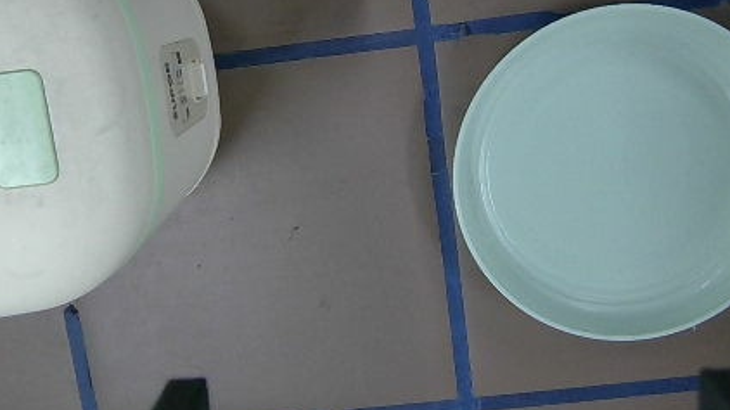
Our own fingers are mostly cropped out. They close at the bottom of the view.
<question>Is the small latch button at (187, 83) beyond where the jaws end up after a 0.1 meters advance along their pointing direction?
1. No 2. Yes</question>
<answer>2. Yes</answer>
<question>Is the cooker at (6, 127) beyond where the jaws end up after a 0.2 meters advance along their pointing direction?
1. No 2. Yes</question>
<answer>1. No</answer>
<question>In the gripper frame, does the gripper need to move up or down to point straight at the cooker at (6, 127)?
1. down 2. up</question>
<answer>2. up</answer>
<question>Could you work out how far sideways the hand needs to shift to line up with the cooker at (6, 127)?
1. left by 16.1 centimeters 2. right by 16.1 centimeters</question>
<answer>1. left by 16.1 centimeters</answer>
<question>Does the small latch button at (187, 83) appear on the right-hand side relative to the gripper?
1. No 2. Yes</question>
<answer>1. No</answer>
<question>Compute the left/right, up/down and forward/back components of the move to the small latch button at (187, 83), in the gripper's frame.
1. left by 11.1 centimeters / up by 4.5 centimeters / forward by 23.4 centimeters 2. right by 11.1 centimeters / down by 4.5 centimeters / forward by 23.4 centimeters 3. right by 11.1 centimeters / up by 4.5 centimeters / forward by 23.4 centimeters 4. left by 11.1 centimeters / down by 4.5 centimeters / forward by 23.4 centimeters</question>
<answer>1. left by 11.1 centimeters / up by 4.5 centimeters / forward by 23.4 centimeters</answer>
